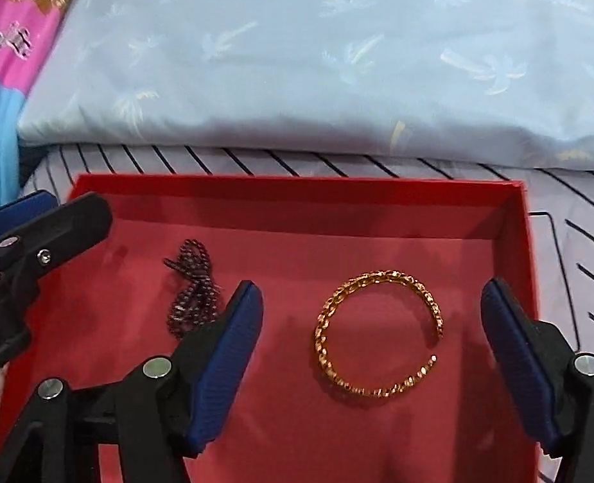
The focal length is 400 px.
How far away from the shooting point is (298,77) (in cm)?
21.6

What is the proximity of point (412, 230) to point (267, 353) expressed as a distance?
0.09m

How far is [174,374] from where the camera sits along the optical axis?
8.2cm

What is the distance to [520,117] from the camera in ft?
0.55

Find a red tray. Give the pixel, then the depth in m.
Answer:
(299, 189), 0.171 m

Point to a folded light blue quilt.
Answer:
[466,12]

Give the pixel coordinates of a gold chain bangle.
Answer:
[379, 334]

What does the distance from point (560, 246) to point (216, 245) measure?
179 mm

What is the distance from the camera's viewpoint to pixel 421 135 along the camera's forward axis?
0.600 feet

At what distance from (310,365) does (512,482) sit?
0.328 feet

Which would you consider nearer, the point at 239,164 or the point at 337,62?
the point at 337,62

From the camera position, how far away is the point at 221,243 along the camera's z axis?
21.6cm

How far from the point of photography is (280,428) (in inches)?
6.54

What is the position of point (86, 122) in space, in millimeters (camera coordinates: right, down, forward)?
(-163, -81, 261)

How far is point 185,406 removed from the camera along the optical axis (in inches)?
3.03

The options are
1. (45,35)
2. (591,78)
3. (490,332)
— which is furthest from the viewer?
(45,35)

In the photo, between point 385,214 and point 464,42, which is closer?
point 385,214

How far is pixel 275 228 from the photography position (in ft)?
0.68

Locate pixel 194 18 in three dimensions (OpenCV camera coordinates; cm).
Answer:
(-9.2, -17.7, 28.3)

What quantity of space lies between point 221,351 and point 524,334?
72 mm

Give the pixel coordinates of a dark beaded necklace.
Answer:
(190,289)
